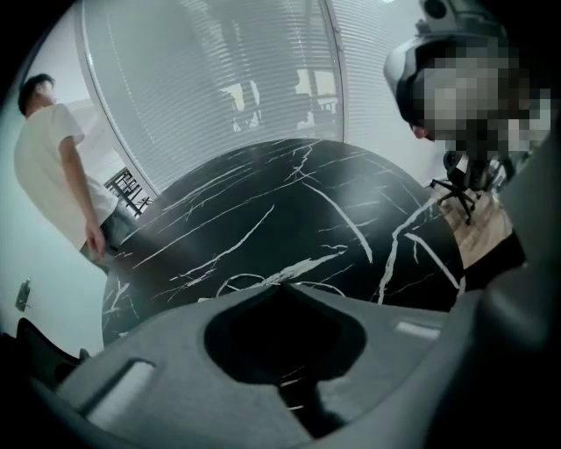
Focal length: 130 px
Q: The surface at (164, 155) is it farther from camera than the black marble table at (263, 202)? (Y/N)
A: Y
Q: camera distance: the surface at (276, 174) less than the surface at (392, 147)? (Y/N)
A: Y
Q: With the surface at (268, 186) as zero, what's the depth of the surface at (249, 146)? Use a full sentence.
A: The range offset of the surface at (249, 146) beyond the surface at (268, 186) is 25.3 cm.
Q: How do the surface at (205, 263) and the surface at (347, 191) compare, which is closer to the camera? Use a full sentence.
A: Between the surface at (205, 263) and the surface at (347, 191), the one that comes first in depth is the surface at (205, 263).
